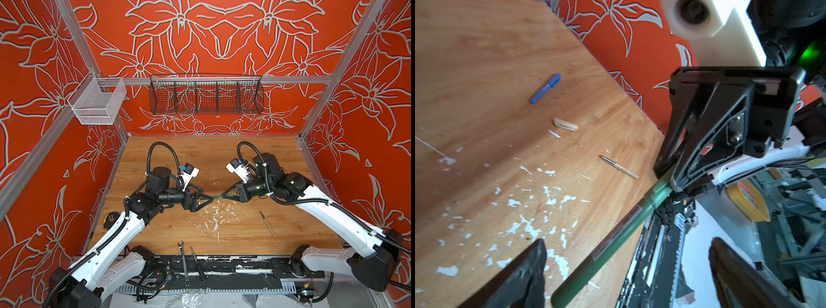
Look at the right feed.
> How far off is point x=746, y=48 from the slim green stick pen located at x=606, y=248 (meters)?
Approximately 0.157 meters
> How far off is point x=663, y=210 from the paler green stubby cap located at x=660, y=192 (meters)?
Approximately 0.388 meters
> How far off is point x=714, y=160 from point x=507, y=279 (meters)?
Approximately 0.150 meters
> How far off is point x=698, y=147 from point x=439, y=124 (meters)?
Approximately 0.380 meters
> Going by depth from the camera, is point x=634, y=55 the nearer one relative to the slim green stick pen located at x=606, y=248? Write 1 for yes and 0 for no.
0
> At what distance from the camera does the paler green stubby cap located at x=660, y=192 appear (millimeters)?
Approximately 128 millimeters
